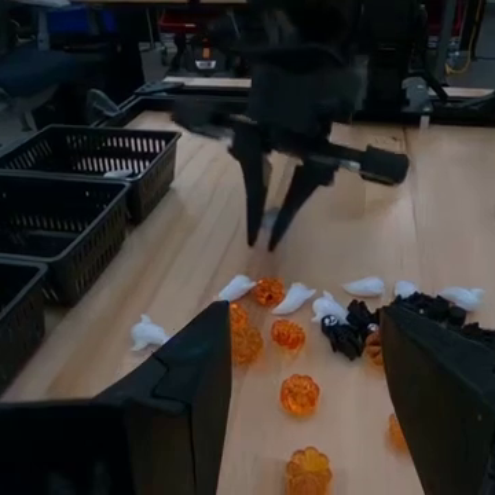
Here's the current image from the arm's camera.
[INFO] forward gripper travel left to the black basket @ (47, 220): 289 millimetres
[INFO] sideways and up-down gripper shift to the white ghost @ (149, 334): Left: 101 millimetres / down: 94 millimetres
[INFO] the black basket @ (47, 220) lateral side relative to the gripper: Left
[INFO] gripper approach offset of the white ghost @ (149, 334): 156 millimetres
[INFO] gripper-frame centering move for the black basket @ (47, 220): Left: 229 millimetres / down: 55 millimetres
